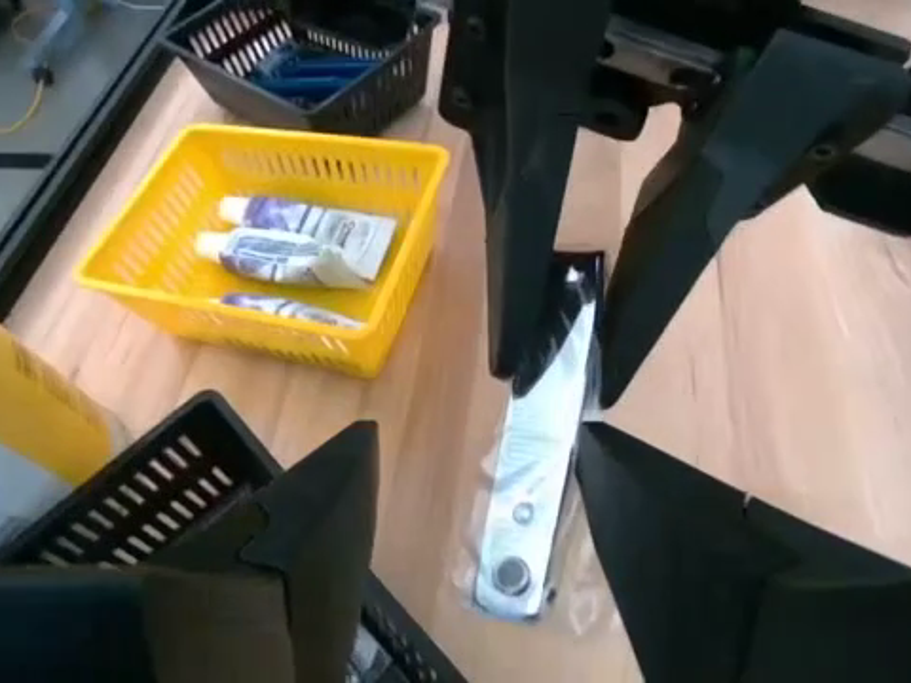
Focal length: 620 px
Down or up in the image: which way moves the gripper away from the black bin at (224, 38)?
down

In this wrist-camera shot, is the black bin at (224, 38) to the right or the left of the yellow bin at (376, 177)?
left

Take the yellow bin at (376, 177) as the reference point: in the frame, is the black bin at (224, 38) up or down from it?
up

